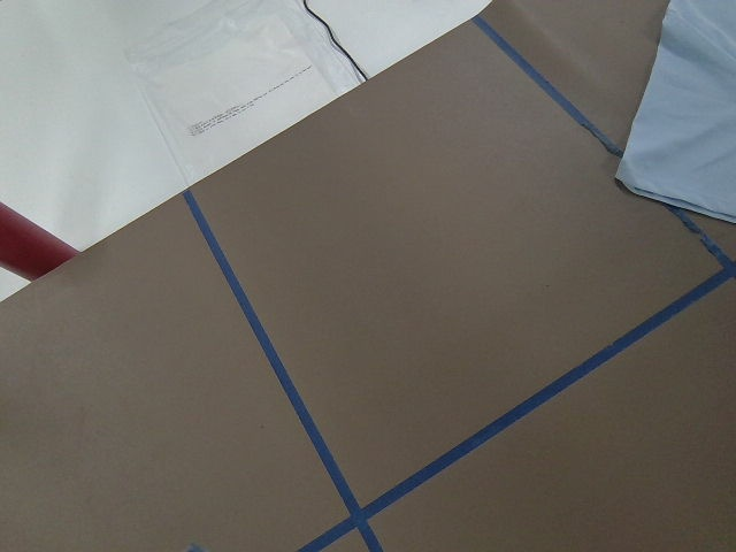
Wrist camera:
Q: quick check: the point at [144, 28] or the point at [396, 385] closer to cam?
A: point at [396, 385]
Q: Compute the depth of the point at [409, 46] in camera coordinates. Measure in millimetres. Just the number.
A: 780
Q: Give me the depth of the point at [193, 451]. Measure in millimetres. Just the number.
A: 504
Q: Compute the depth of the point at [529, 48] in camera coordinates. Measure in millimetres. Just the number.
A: 611
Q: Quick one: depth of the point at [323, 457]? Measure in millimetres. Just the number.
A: 483
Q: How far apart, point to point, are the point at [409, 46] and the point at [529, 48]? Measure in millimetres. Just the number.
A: 223
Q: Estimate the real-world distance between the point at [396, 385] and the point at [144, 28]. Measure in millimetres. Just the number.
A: 746
